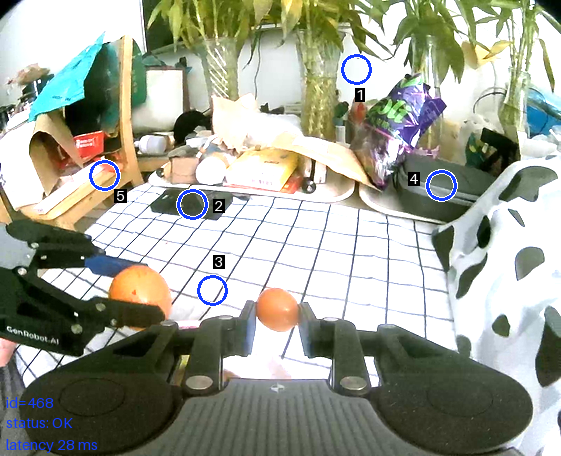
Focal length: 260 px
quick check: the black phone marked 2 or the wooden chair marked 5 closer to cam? black phone
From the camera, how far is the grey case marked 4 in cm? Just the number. 31.6
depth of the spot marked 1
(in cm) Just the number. 78.5
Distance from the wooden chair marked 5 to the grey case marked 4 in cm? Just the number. 91.0
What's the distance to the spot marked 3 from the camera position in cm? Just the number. 29.4
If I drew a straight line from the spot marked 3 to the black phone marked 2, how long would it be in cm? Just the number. 19.0
